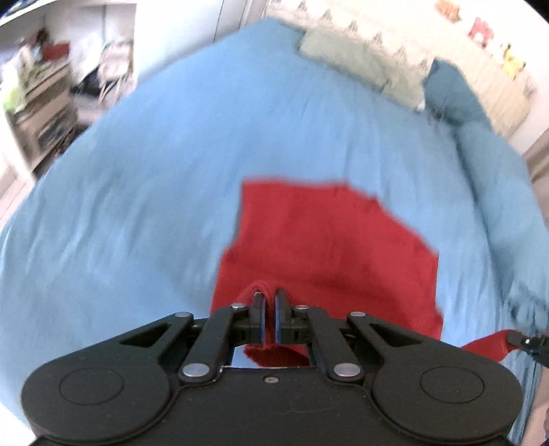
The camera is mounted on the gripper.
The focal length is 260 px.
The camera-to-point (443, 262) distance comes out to 51.9 cm.
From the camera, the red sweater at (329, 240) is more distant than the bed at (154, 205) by 6.7 cm.
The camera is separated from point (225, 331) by 8.3 cm.
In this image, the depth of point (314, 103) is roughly 67.2 cm.
